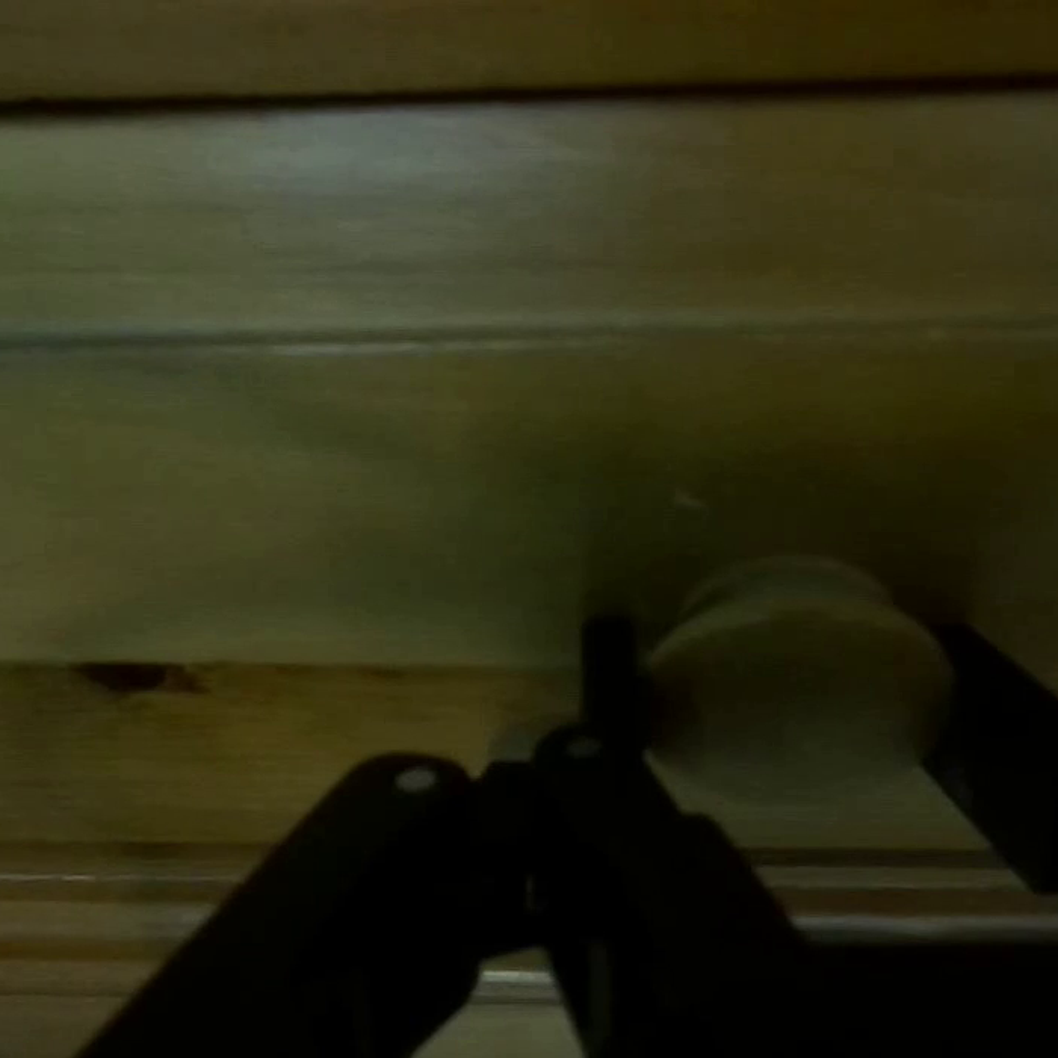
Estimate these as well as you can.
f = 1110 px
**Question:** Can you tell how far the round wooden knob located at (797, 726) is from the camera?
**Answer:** About 146 millimeters from the camera.

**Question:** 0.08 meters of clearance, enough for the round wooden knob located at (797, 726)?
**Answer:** yes

